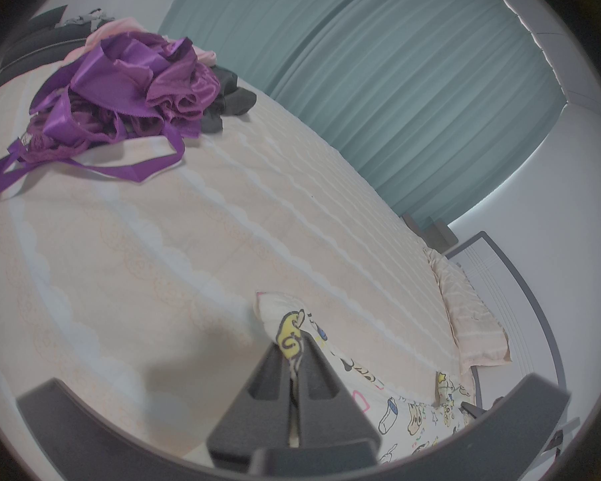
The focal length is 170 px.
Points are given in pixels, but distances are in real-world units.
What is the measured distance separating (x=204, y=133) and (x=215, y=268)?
0.202 metres

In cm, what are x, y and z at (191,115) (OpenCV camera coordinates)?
(-12.3, -14.5, 15.0)

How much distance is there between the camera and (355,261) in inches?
10.32

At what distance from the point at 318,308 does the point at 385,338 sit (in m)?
0.124

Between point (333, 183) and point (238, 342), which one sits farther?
point (333, 183)

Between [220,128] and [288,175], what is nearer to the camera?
[220,128]

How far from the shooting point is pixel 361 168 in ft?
3.920

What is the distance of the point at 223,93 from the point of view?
237 millimetres

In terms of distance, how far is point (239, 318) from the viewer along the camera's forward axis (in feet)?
0.350

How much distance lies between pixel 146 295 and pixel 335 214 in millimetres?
301

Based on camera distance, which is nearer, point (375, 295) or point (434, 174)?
point (375, 295)

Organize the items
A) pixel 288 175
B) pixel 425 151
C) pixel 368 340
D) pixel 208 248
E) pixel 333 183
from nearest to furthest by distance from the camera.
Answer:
pixel 208 248
pixel 368 340
pixel 288 175
pixel 333 183
pixel 425 151

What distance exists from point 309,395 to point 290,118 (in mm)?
915

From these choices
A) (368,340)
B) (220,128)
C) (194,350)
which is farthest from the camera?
(220,128)

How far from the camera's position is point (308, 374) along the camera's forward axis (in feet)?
0.187

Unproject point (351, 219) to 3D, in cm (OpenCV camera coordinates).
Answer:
(11.1, -4.5, 36.5)

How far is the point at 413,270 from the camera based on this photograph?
1.640 feet

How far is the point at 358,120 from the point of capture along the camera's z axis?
3.316 ft

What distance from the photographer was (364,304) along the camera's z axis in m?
0.210

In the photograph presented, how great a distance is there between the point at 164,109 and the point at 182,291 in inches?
7.67

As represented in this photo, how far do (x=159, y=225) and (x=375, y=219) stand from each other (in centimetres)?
53.9

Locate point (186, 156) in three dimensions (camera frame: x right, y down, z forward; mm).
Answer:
(-128, -97, 161)

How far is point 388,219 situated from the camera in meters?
0.694
